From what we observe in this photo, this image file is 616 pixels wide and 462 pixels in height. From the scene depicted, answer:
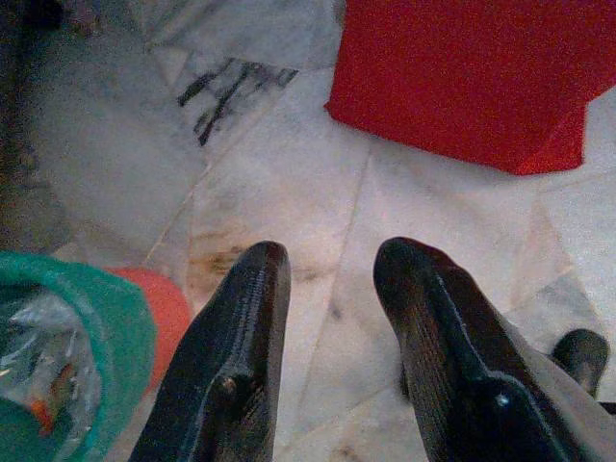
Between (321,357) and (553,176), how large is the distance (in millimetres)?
463

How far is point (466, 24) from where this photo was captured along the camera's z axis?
40.2cm

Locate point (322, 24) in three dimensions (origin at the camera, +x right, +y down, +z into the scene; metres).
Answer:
(0.022, -0.340, 0.648)

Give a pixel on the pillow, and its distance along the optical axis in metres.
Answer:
[462,77], 0.453 metres

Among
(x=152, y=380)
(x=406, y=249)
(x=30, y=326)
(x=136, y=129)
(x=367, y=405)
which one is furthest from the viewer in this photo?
(x=136, y=129)

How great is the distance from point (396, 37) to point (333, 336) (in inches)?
17.50

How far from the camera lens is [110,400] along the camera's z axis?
39.9 cm

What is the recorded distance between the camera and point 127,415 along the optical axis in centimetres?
44.9

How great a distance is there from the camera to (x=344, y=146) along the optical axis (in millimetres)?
640

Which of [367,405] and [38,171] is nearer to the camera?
[367,405]

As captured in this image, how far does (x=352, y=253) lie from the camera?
635 millimetres

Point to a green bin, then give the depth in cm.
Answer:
(66, 355), 43.8 cm

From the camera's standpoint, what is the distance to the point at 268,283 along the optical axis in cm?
7.3

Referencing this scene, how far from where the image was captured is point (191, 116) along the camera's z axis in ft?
2.232

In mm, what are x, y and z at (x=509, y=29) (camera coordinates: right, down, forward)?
(202, -200, 388)

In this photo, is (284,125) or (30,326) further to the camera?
(284,125)

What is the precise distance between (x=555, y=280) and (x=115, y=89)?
81.9cm

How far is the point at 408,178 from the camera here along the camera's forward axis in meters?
0.623

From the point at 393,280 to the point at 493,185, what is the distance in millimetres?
584
